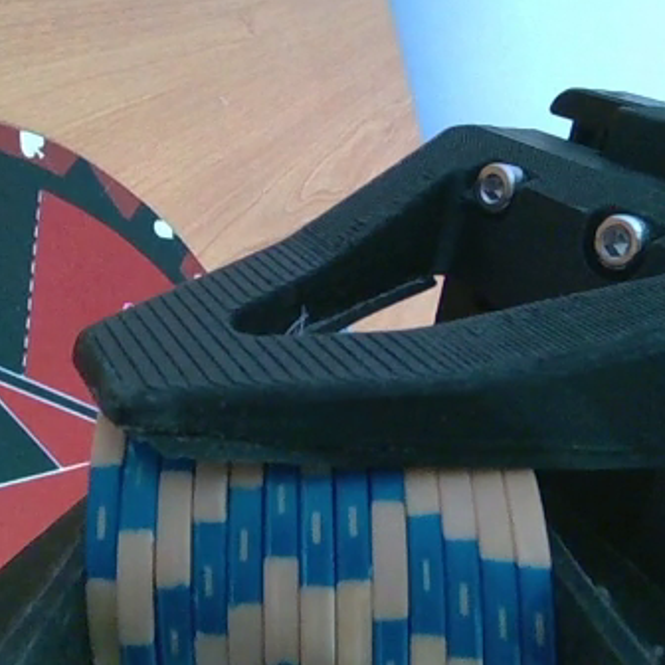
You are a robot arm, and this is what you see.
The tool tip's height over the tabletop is 20.0 cm.
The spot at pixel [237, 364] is 20.6 cm above the tabletop.
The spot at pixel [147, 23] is 0.0 cm above the tabletop.
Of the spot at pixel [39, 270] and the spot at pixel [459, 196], the spot at pixel [459, 196] is higher.
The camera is 24.6 cm above the tabletop.
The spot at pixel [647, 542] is 23.6 cm above the tabletop.
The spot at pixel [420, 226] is 21.2 cm above the tabletop.
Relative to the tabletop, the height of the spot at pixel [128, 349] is 19.6 cm.
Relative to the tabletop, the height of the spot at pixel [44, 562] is 18.9 cm.
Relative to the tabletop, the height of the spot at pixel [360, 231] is 20.8 cm.
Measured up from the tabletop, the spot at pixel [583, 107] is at 23.1 cm.
